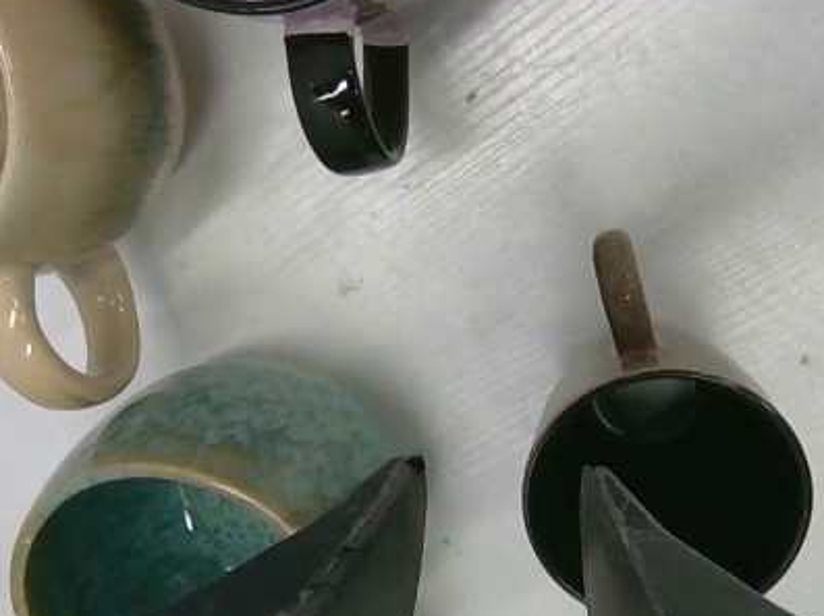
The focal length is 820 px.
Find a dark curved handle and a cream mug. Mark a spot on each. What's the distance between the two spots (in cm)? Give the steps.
Dark curved handle: at (355, 117), depth ≈ 17.7 cm
Cream mug: at (23, 102), depth ≈ 17.0 cm
Offset in the image plane ≈ 6.9 cm
Depth offset = 17.7 - 17.0 = 0.7 cm
Distance = sqrt(offset in the image plane^2 + depth offset^2) = sqrt(6.9^2 + 0.7^2) = 6.9 cm
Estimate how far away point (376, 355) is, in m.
0.274
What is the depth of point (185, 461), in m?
0.199
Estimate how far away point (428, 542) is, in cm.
29.6
